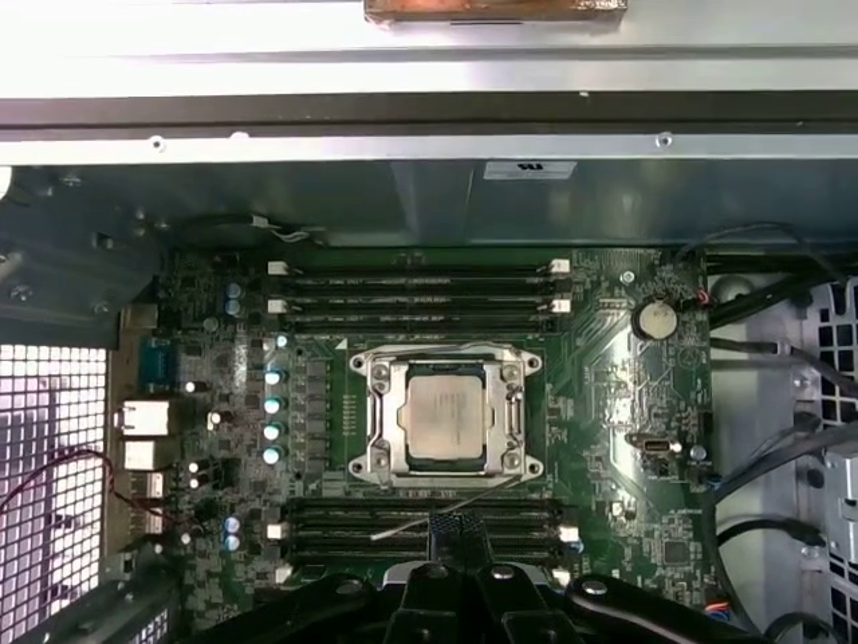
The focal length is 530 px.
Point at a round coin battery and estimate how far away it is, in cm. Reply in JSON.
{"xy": [656, 319], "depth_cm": 28.1}
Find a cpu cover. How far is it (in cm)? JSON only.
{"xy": [507, 416], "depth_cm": 27.8}
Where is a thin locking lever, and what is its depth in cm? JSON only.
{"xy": [416, 523], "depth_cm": 27.8}
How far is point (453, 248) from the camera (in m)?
0.29
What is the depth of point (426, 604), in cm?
9.5
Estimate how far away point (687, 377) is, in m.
0.28
